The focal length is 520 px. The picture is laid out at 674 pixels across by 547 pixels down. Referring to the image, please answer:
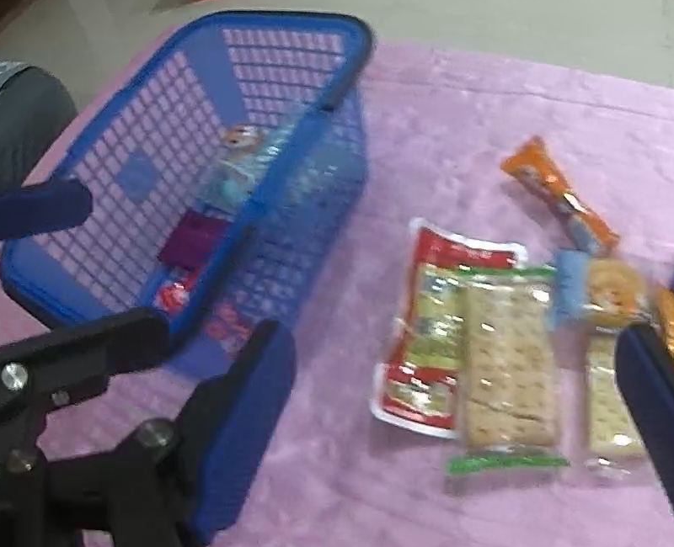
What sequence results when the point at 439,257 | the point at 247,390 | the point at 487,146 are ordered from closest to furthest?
the point at 247,390
the point at 439,257
the point at 487,146

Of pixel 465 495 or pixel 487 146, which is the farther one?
pixel 487 146

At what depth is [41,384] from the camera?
10.8 centimetres

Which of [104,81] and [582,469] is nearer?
[582,469]

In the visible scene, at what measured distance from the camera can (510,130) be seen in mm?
397

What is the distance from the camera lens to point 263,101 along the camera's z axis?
16.34 inches

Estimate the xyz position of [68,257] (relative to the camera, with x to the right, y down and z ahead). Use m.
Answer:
(-0.192, -0.003, 0.332)

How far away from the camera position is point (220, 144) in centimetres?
44.1

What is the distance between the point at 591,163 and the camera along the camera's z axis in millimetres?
359

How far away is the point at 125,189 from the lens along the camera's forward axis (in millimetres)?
369

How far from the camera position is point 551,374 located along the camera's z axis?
28.0cm

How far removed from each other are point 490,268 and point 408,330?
71 millimetres

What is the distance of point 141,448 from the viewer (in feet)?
0.26

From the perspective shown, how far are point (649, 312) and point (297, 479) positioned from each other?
23.4cm

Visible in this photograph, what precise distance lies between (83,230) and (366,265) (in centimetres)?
20.8

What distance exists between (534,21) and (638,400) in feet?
4.28

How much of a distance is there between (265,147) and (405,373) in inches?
7.34

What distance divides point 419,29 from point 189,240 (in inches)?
41.17

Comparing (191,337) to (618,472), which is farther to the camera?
(618,472)

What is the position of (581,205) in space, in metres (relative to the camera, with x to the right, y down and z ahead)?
(0.163, -0.043, 0.316)

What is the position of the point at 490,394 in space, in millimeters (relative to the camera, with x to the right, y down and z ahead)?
(85, 71, 283)

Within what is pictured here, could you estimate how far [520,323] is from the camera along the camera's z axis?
11.70 inches

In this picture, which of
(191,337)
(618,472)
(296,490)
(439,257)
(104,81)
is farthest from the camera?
(104,81)
